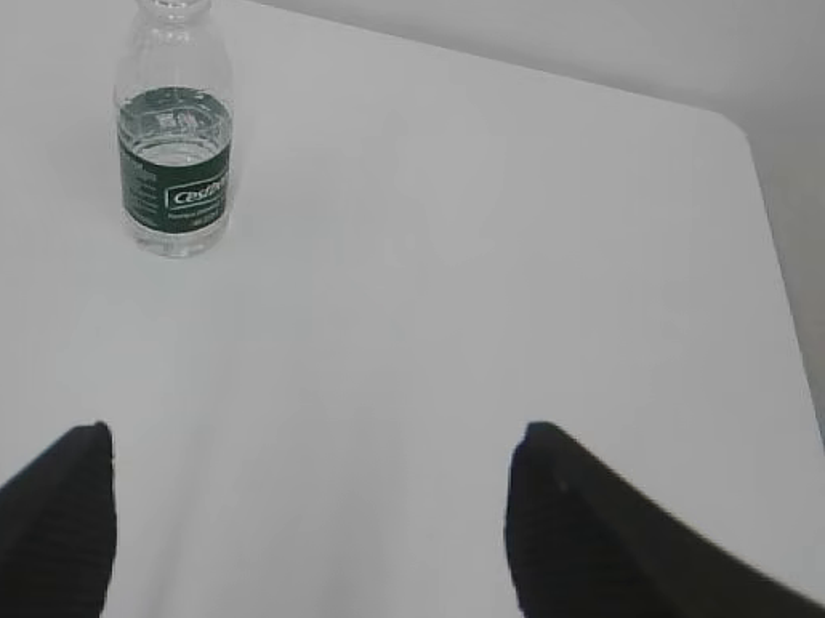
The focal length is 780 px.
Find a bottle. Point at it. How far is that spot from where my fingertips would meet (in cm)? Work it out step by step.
Where the fingertips would meet: pixel (308, 451), depth ≈ 12.1 cm
Bottle: pixel (172, 95), depth ≈ 38.1 cm
Ahead = object depth - fingertip depth = 38.1 - 12.1 = 26.0 cm
Right of the fingertips ≈ -6.8 cm
Down from the fingertips ≈ -11.8 cm
Distance = √(ahead² + right² + down²) = √(26.0² + (-6.8)² + (-11.8)²) = 29.4 cm
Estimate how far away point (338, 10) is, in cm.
64.5
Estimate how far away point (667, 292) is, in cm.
50.4
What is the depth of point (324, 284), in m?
0.47
